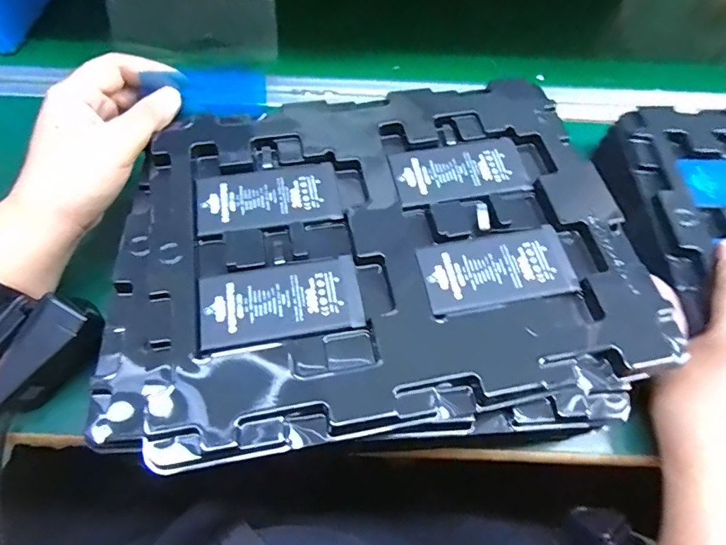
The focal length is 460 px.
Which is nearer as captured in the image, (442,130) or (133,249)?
(133,249)

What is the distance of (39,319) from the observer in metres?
0.266

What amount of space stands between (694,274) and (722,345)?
0.070m

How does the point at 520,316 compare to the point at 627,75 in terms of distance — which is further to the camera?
the point at 627,75

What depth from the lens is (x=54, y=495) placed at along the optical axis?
0.412m

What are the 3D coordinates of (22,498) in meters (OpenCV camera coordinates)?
(-0.297, 0.197, 0.400)

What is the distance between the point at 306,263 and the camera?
261 mm

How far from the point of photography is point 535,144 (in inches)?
12.14

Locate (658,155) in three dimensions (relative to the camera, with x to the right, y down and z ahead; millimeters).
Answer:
(222, -88, 343)

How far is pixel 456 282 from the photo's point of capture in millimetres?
258

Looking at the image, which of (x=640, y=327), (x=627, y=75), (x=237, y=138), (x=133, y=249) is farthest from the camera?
(x=627, y=75)

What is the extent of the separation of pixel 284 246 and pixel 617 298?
0.188 m

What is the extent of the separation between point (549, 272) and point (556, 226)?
0.110 feet

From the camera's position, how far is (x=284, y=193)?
11.18 inches

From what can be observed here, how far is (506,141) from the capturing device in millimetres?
311

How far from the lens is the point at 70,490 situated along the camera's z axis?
1.377 ft

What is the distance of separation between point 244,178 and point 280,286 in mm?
80

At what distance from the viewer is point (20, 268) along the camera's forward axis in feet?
0.885

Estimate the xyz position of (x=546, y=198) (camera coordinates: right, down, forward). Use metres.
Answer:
(0.115, -0.046, 0.288)

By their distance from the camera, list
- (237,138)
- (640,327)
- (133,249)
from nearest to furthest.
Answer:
(640,327) → (133,249) → (237,138)

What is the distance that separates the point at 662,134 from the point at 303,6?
0.467 metres

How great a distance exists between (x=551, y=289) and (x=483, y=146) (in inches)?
4.34

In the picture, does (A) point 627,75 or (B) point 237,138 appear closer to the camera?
(B) point 237,138
